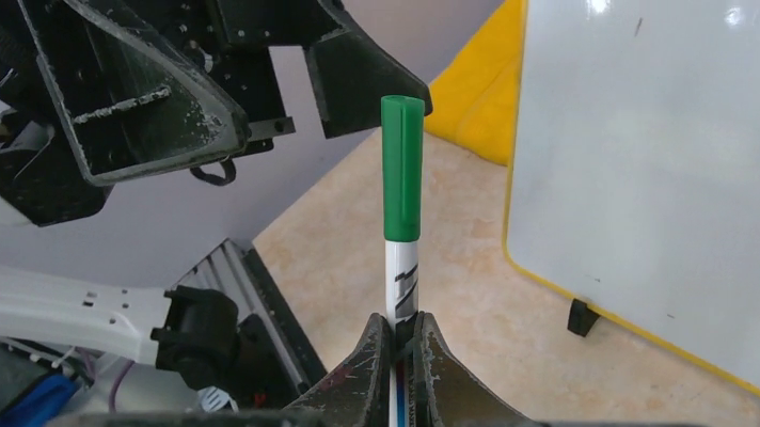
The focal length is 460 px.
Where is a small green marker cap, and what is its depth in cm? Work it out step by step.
Location: (401, 107)
Edges: (402, 96), (402, 241)
Size in pixels = 241 − 96 = 145 px
True size ≈ 4.0 cm
Depth = focal length × true size ÷ size in pixels = 460 × 4.0 ÷ 145 = 12.7 cm
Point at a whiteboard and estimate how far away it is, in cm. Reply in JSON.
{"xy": [691, 214], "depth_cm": 31.3}
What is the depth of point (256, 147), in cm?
24.3
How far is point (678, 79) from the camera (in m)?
0.295
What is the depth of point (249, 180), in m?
0.755
